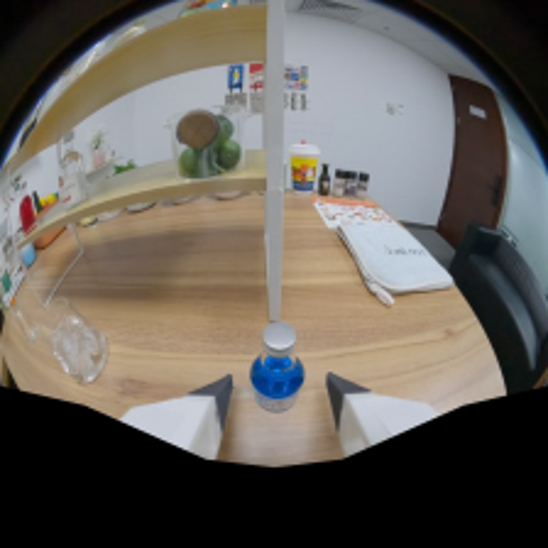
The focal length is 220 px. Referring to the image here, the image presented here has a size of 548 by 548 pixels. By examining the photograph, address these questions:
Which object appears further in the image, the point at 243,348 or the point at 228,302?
the point at 228,302

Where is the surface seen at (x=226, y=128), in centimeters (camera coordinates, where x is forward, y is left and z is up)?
(11.9, 3.3, 10.1)

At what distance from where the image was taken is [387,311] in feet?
0.82

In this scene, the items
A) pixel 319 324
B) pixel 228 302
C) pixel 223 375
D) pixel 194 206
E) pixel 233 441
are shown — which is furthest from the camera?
pixel 194 206

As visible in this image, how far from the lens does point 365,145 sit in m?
1.64

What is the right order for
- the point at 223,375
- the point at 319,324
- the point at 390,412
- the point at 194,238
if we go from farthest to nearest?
the point at 194,238 → the point at 319,324 → the point at 223,375 → the point at 390,412

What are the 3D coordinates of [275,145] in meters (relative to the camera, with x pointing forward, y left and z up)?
(0.120, -0.001, 0.084)

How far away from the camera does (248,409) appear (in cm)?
16.2

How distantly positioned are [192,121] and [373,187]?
2309mm

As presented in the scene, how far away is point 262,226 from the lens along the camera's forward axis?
0.43 m

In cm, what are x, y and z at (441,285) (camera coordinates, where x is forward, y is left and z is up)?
(27.2, -27.7, -1.6)

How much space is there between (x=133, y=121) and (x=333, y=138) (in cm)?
194.3

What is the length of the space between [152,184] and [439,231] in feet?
10.41

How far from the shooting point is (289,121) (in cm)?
150.5

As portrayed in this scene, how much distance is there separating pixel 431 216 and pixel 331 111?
1.84 metres

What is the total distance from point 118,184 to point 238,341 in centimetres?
22.9

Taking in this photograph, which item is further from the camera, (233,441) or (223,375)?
(223,375)

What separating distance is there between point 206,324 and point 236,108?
0.22m

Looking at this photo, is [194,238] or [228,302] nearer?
[228,302]

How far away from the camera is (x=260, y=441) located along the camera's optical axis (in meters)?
0.14

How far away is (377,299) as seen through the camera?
267 mm

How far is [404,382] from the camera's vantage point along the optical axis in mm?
172

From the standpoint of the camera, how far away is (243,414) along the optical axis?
0.519 feet
